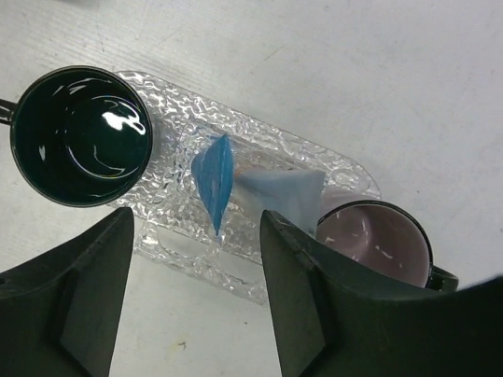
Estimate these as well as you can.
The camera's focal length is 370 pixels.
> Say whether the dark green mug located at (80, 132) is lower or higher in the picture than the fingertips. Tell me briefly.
In the picture, the dark green mug located at (80, 132) appears higher than the fingertips.
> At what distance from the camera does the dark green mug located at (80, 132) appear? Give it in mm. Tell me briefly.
Around 304 mm.
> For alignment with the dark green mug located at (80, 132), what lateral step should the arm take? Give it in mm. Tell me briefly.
Roughly 98 mm left.
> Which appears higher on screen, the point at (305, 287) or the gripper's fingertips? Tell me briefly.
The gripper's fingertips are higher in the image.
